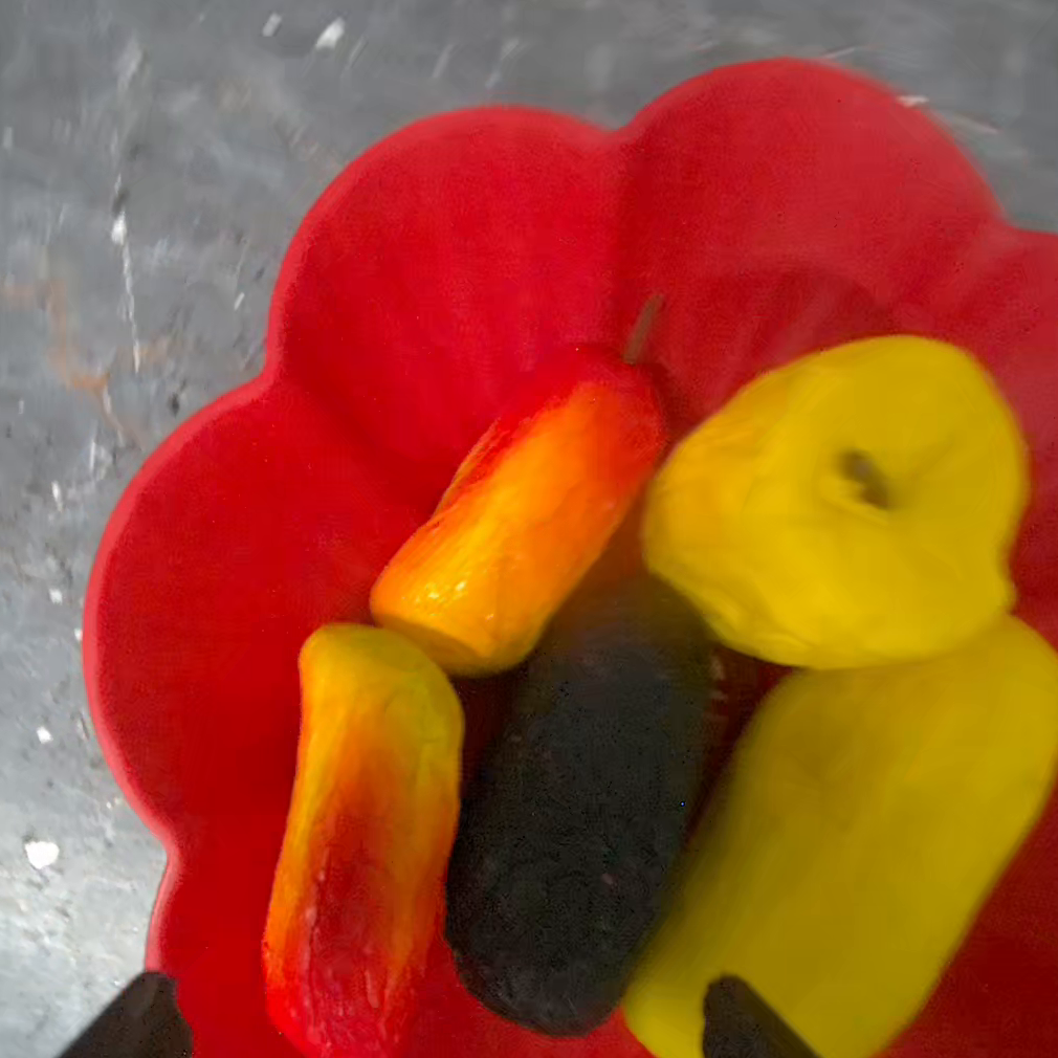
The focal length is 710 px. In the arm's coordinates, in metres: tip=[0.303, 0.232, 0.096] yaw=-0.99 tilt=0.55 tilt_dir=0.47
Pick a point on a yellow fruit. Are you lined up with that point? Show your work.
Yellow fruit: at (894, 769)
Where the gripper would land: (430, 892)
Gap right in the image ≈ 0.092 m
Gap up in the image ≈ 0.022 m
Image right, in the arm's axes = (cos(yaw), sin(yaw)) = (cos(-0.99), sin(-0.99)) = (0.549, -0.836)
Image up, in the arm's axes = (-sin(yaw), cos(yaw)) = (0.836, 0.549)
Move = gap right · image right + gap up · image up = 0.092 · (0.549, -0.836) + 0.022 · (0.836, 0.549) = (0.069, -0.065) m
New position = tip + move = (0.303, 0.232) + (0.069, -0.065) = (0.372, 0.167) m
Distance to move = √(0.069² + (-0.065)²) = 0.095 m
Lined up (within 0.02 m)? 0.095 ≥ 0.02, so no
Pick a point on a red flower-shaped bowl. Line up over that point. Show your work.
Red flower-shaped bowl: at (781, 201)
Where the gripper would land: (430, 892)
Gap right in the image ≈ 0.083 m
Gap up in the image ≈ 0.143 m
Image right, in the arm's axes = (cos(yaw), sin(yaw)) = (cos(-0.99), sin(-0.99)) = (0.549, -0.836)
Image up, in the arm's axes = (-sin(yaw), cos(yaw)) = (0.836, 0.549)
Move = gap right · image right + gap up · image up = 0.083 · (0.549, -0.836) + 0.143 · (0.836, 0.549) = (0.165, 0.009) m
New position = tip + move = (0.303, 0.232) + (0.165, 0.009) = (0.468, 0.241) m
Distance to move = √(0.165² + 0.009²) = 0.165 m
Lined up before moving (within 0.02 m)? 0.165 ≥ 0.02, so no
